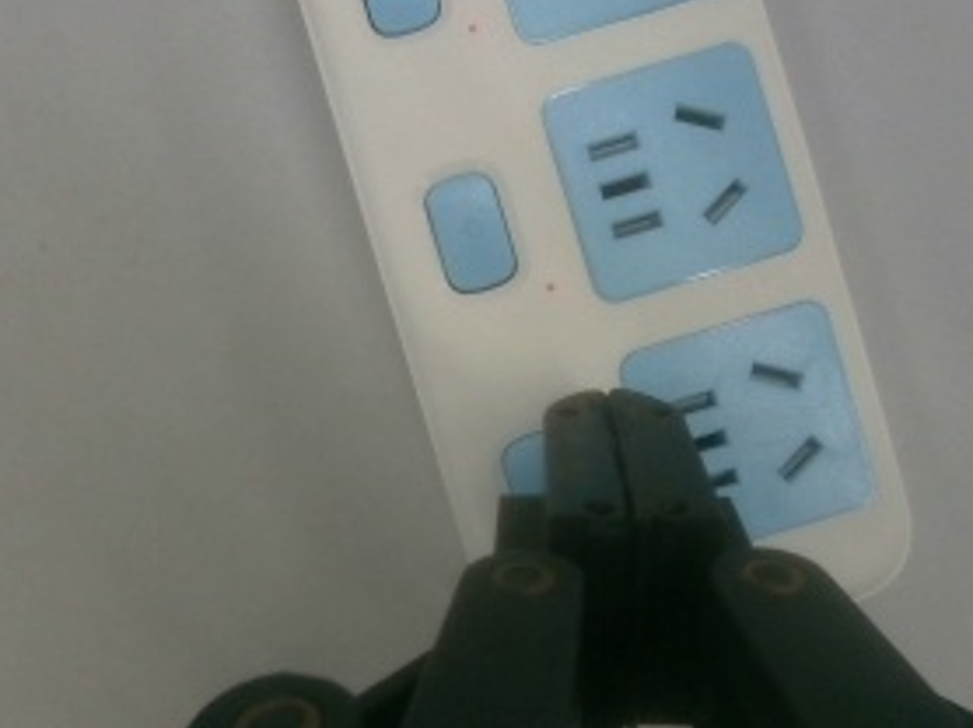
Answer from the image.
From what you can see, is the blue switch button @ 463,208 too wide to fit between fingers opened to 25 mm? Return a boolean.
false

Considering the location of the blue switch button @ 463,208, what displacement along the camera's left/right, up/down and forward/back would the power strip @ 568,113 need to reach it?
left by 16 mm, down by 15 mm, forward by 0 mm

